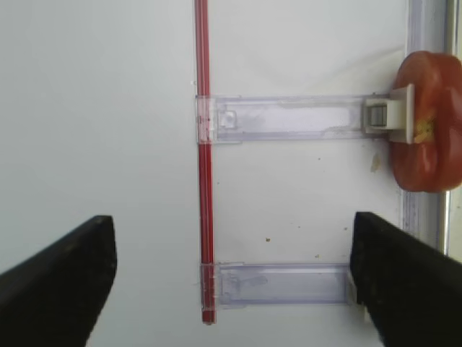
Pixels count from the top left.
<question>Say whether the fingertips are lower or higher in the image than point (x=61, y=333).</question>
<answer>The fingertips are higher in the image.</answer>
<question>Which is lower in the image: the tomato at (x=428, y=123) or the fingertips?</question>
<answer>The fingertips are lower in the image.</answer>
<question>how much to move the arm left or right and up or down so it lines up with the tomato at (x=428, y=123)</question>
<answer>Relative to where the gripper currently aims, the tomato at (x=428, y=123) lies 13 cm to the right and 1 cm up.</answer>
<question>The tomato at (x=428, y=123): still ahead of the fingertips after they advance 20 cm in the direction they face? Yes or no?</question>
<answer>No</answer>
